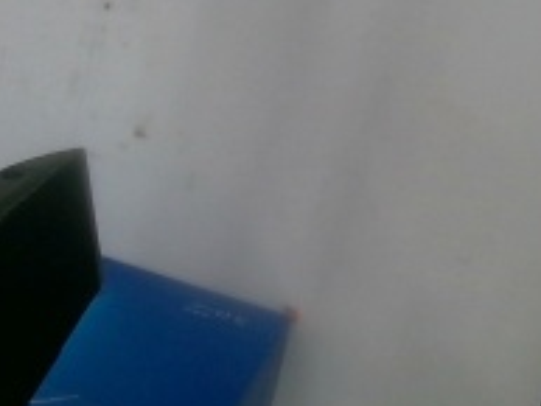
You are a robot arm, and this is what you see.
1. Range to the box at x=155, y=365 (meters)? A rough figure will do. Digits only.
0.27
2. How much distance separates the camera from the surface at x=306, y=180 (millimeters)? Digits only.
339
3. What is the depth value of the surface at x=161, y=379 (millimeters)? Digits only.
264
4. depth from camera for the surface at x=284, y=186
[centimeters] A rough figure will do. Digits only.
34
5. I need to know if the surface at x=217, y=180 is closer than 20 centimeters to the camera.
No.
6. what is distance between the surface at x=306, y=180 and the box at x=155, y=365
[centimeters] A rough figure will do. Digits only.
13
